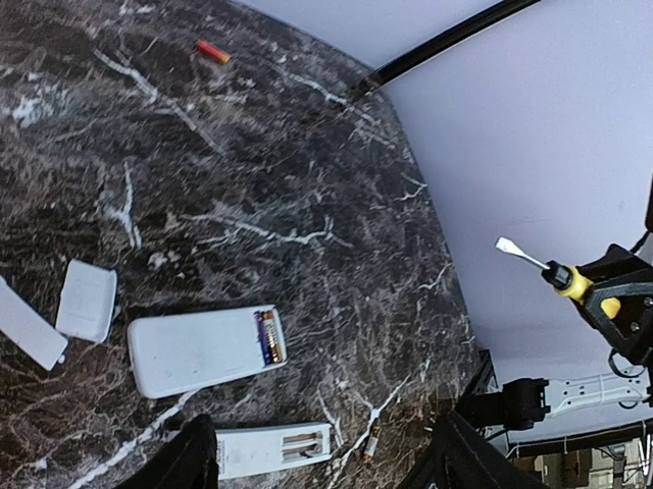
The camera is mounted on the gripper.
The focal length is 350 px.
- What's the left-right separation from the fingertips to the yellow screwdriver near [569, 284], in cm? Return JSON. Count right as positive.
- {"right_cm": 15.5}
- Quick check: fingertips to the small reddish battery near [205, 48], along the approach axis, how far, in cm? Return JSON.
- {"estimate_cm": 33.8}
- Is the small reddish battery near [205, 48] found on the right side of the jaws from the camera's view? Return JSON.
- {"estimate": false}
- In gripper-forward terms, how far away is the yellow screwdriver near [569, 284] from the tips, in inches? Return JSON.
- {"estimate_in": 3.7}
